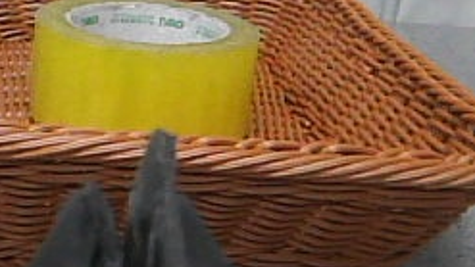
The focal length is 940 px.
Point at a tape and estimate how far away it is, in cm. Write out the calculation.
Location: (120, 60)
Edges: (34, 56), (255, 72)
Span in the image = √((255 − 34)² + (72 − 56)²) = 222 px
Actual span ≈ 10.4 cm
Depth = focal length × actual span ÷ span in the image = 940 × 10.4 ÷ 222 = 44.0 cm
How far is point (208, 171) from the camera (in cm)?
29.9
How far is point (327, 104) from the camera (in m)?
0.481
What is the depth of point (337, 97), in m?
0.475
